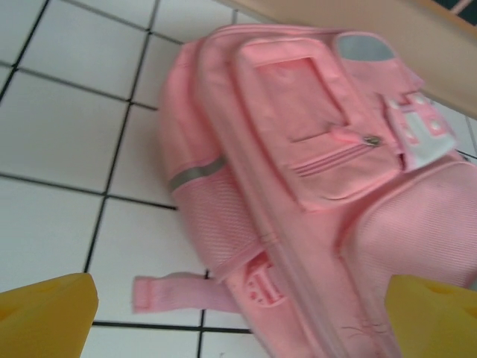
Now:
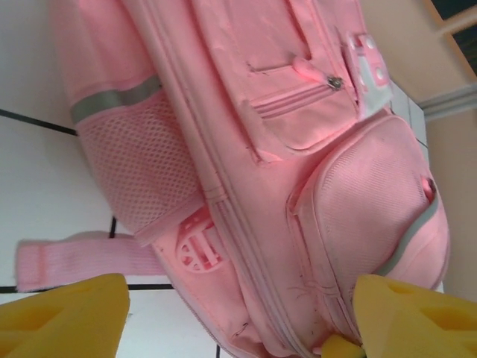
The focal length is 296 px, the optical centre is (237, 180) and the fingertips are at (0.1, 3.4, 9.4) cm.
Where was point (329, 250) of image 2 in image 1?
[373, 288]
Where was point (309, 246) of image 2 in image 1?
[357, 285]
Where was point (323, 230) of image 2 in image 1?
[365, 268]
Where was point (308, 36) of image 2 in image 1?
[344, 107]
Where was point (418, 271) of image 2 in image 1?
out of view
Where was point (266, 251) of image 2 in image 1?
[318, 289]
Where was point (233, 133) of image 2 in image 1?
[280, 190]
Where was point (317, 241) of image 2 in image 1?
[361, 279]
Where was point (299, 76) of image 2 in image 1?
[336, 140]
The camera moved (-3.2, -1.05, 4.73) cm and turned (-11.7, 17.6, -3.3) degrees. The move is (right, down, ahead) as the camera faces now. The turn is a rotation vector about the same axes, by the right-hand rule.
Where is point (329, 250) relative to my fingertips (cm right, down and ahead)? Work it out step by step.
In image 1: (373, 288)
Lens distortion: small
Without the rotation = (373, 288) rotated by (11.7, -17.6, 3.3) degrees = (266, 221)
Parallax in x = 266 - 329 = -63 px
Pixels from centre = 266 - 237 = 29 px
Depth = (focal length * move right - pixels from centre * move ahead) / parallax = (296 * (-3.2) - 29 * 4.73) / (-63) = (-947.2 - 137.17) / (-63) = -1084.37 / (-63) = 17.2 cm
Right of the camera = (x - centre x) * depth / focal length = (329 - 237) * 17.2 / 296 = 5.3 cm
Down from the camera = (y - centre y) * depth / focal length = (250 - 180) * 17.2 / 296 = 4.1 cm
Offset = (right, down, depth) - fingertips = (5.3, 4.1, 17.2) - (0.1, 3.4, 9.4) = (5.2, 0.7, 7.8) cm
Would closing now pinch that exact spot? no
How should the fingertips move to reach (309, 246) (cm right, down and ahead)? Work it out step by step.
In image 1: (357, 285)
Lens distortion: small
Without the rotation = (357, 285) rotated by (11.7, -17.6, 3.3) degrees = (253, 219)
Parallax in x = 253 - 309 = -56 px
Pixels from centre = 253 - 237 = 16 px
Depth = (focal length * move right - pixels from centre * move ahead) / parallax = (296 * (-3.2) - 16 * 4.73) / (-56) = (-947.2 - 75.68) / (-56) = -1022.88 / (-56) = 18.3 cm
Right of the camera = (x - centre x) * depth / focal length = (309 - 237) * 18.3 / 296 = 4.5 cm
Down from the camera = (y - centre y) * depth / focal length = (246 - 180) * 18.3 / 296 = 4.1 cm
Offset = (right, down, depth) - fingertips = (4.5, 4.1, 18.3) - (0.1, 3.4, 9.4) = (4.4, 0.7, 8.9) cm
Would closing now pinch that exact spot? no
